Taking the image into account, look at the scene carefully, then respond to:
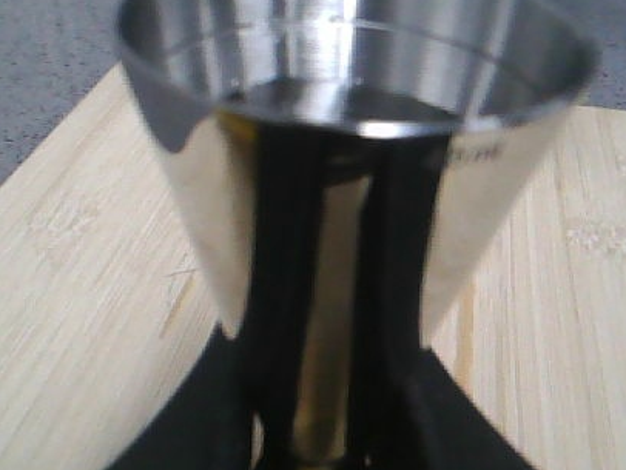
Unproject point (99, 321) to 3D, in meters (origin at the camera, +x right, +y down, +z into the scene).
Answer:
(-0.055, 0.022, 0.202)

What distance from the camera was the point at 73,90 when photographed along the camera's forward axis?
333 mm

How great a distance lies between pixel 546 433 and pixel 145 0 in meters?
0.142

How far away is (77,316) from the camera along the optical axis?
203 mm

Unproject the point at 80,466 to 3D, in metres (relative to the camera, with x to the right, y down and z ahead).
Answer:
(-0.050, 0.049, 0.170)

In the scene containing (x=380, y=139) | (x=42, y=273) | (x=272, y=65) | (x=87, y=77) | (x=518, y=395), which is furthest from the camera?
(x=87, y=77)

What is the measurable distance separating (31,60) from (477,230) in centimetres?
33.1

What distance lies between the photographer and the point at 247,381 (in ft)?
0.272

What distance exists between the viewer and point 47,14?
394 mm

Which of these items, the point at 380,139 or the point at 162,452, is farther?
the point at 162,452

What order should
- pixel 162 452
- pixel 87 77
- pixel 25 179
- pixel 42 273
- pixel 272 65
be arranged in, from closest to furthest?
pixel 162 452
pixel 272 65
pixel 42 273
pixel 25 179
pixel 87 77

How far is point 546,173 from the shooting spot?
26.1cm

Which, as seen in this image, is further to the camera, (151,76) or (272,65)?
(272,65)

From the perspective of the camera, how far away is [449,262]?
68 mm

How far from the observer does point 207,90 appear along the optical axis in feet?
0.285

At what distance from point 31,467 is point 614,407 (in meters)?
0.132

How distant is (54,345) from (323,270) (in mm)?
149

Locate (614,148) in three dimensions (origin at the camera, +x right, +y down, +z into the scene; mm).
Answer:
(110, -31, 275)

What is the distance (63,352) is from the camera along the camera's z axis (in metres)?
0.194

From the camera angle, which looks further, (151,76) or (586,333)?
(586,333)

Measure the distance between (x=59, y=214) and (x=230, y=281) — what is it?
17.8 cm

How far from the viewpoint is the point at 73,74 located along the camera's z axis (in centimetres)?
34.4

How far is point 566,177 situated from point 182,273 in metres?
0.135
